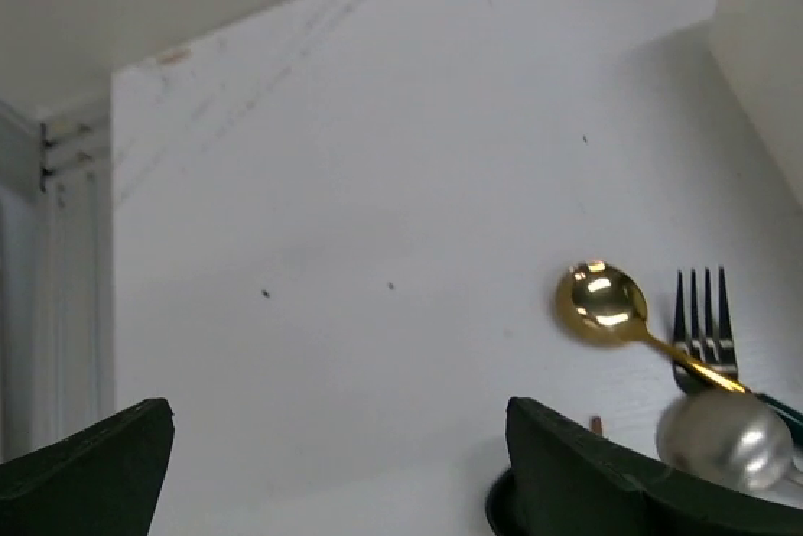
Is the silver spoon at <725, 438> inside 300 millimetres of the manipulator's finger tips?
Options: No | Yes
Yes
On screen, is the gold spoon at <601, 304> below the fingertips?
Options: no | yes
no
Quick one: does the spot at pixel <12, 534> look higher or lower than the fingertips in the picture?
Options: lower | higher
lower
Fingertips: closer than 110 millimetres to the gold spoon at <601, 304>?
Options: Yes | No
No
